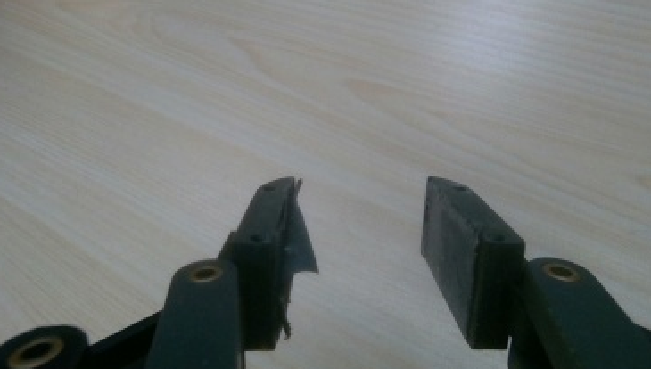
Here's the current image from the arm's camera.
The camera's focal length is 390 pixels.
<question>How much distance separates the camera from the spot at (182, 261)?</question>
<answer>7.0 in.</answer>
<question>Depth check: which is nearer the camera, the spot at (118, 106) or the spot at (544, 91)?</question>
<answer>The spot at (544, 91).</answer>
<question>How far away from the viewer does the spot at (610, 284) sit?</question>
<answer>5.9 in.</answer>
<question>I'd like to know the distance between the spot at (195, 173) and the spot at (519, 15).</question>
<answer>8.3 in.</answer>
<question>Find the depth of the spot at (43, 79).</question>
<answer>10.0 in.</answer>
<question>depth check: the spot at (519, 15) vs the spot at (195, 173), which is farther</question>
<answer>The spot at (519, 15).</answer>
